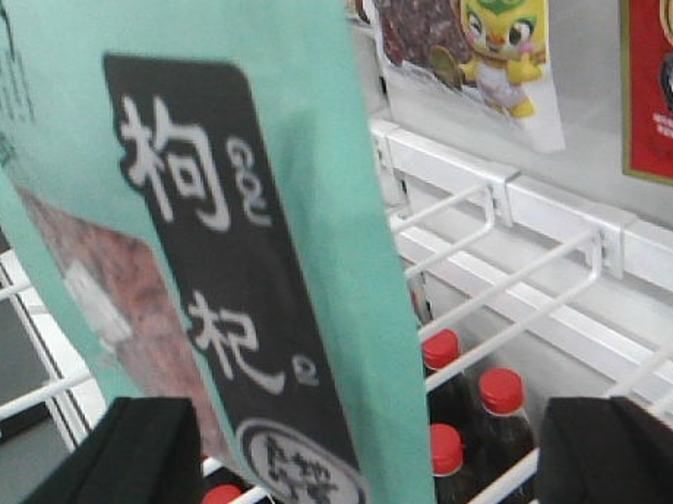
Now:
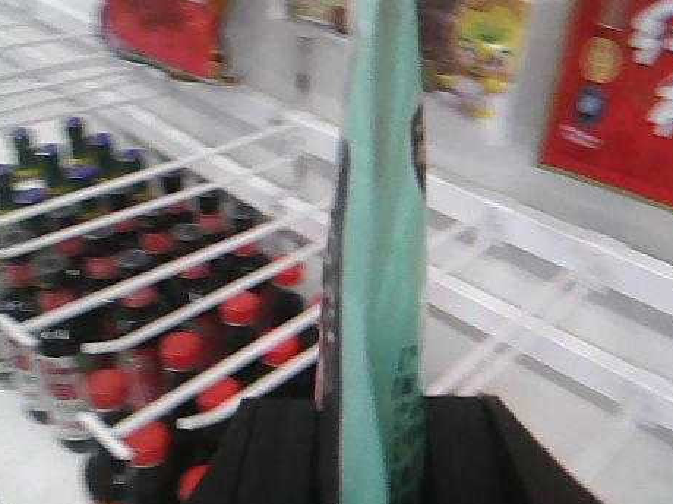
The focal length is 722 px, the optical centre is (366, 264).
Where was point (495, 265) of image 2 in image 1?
[623, 295]
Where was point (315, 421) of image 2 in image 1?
on the gripper
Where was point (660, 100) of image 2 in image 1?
out of view
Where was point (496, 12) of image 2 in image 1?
out of view
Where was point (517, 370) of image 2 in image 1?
hidden
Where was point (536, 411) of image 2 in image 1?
out of view
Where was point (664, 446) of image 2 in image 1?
out of view
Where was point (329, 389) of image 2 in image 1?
on the gripper
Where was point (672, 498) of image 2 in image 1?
out of view
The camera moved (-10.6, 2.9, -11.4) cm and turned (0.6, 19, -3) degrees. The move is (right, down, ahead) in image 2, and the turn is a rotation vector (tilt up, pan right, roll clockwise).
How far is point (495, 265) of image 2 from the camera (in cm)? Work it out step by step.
In image 1: (623, 295)
Lens distortion: small
Without the rotation = (623, 295) rotated by (-0.6, -19, 3) degrees = (372, 307)
Shift in x = 372 - 495 = -123 px
Pixels from centre = 372 - 366 = 6 px
Depth = (focal length * move right - pixels from centre * move ahead) / shift = (722 * (-10.6) - 6 * (-11.4)) / (-123) = (-7653.2 - (-68.4)) / (-123) = -7584.8 / (-123) = 61.7 cm
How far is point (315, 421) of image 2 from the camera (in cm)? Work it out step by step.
In image 1: it moves with the camera, so can't triangulate
Depth by eye: about 10.1 cm
